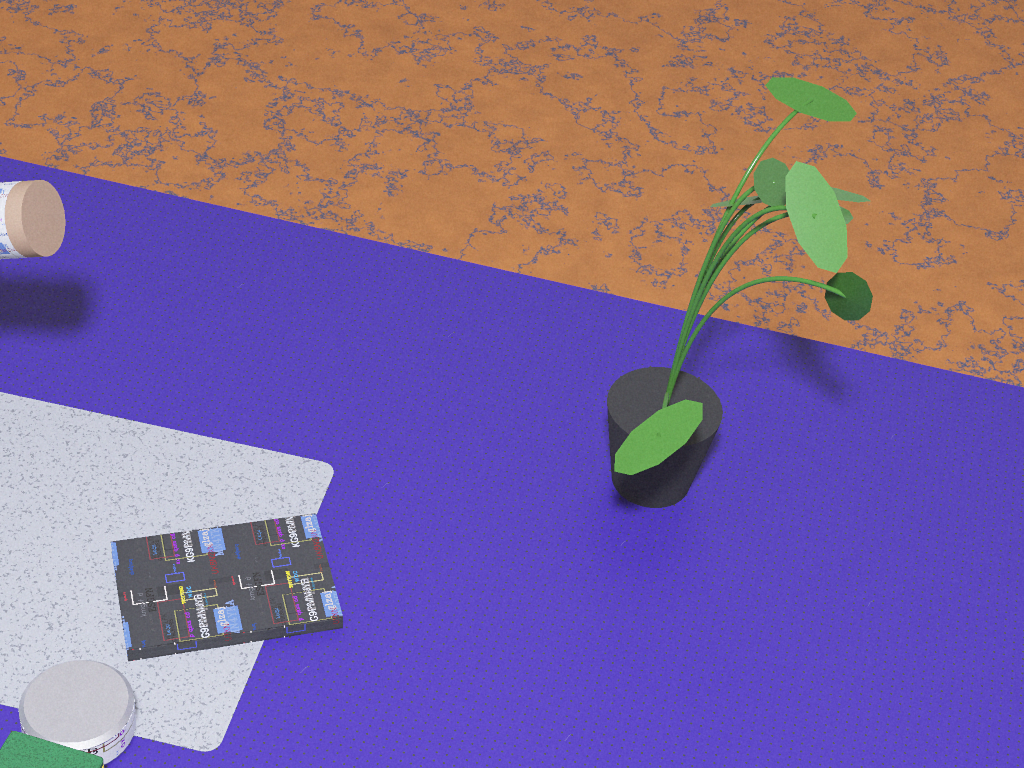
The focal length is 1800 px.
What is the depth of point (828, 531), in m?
1.600
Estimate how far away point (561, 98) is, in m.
3.595
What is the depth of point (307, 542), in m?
1.519
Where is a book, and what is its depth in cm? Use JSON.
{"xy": [224, 586], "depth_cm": 147.6}
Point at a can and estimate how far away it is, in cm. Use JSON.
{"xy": [80, 708], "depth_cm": 134.8}
